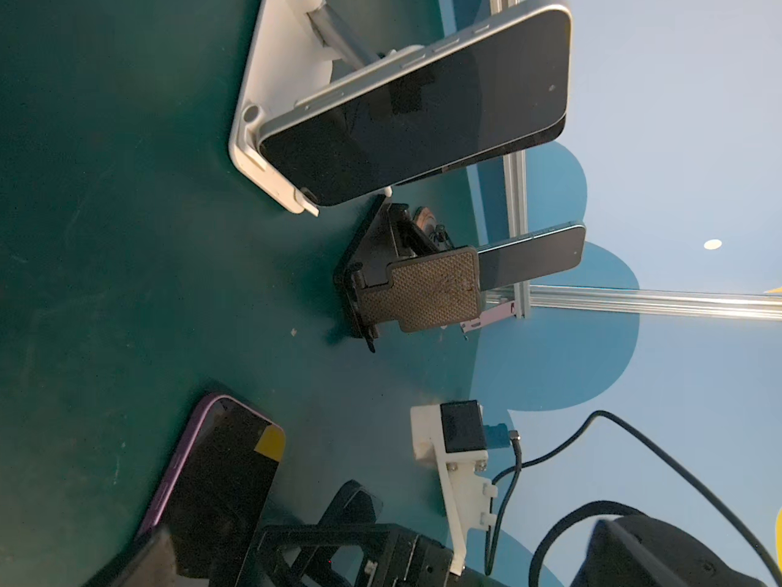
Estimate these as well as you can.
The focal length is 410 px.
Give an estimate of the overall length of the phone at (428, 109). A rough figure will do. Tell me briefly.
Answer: I'd guess 6 in.
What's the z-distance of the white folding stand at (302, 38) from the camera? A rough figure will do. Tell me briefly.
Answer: That's 9 in.
